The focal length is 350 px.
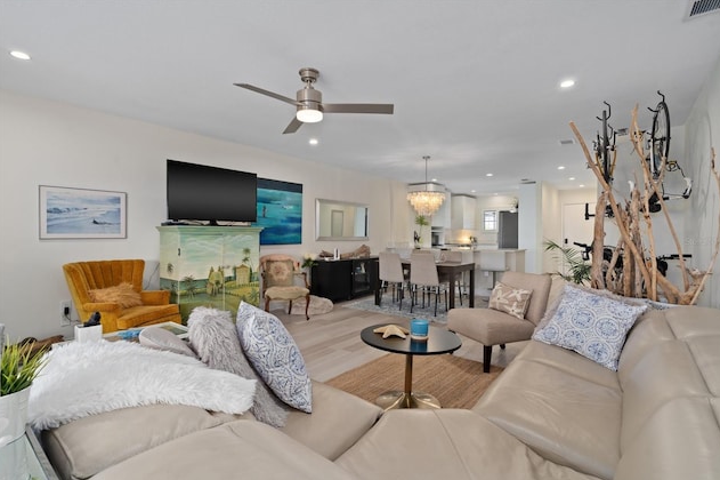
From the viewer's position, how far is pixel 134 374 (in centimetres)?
101

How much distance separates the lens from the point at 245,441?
0.86 meters

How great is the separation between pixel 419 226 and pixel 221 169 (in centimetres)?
578

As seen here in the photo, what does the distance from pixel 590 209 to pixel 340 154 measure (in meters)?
7.36

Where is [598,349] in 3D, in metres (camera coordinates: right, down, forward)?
(1.51, 0.69, 2.20)

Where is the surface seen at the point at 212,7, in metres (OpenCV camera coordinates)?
(-0.82, -1.30, 1.96)

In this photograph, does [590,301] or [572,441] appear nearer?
[572,441]

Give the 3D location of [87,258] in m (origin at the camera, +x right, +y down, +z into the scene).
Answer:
(-2.88, 0.20, 3.68)

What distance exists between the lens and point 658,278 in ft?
8.08

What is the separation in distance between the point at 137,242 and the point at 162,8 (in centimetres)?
288

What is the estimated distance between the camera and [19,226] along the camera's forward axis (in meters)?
3.25

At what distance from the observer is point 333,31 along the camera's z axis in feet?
7.12

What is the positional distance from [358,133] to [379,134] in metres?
0.26

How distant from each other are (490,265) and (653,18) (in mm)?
5221

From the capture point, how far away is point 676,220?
12.9 ft

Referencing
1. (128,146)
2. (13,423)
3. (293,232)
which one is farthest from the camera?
(293,232)

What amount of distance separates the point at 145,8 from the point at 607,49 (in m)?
2.92

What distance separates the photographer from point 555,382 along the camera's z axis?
74.2 inches

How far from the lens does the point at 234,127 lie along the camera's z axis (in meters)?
4.22

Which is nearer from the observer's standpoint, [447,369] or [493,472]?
[493,472]

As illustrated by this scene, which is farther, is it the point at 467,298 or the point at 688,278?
the point at 467,298

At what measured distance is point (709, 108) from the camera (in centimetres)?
282

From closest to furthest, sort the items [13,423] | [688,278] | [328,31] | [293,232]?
[13,423], [328,31], [688,278], [293,232]
